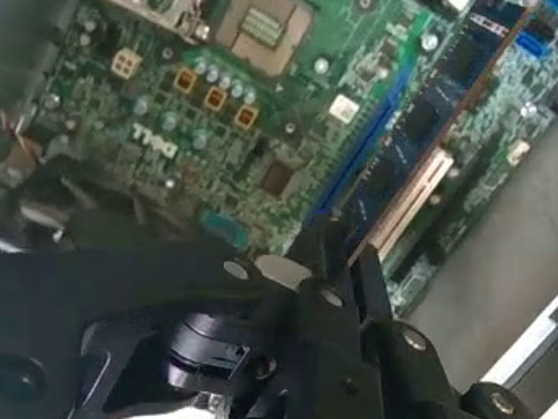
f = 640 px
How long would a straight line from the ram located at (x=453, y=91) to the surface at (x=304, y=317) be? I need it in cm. About 6.2cm, straight-line.
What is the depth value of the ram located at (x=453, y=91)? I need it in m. 0.139m or so.
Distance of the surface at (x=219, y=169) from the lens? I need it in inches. Maybe 14.6in.
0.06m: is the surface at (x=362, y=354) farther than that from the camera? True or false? True
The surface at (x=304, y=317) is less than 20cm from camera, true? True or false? True
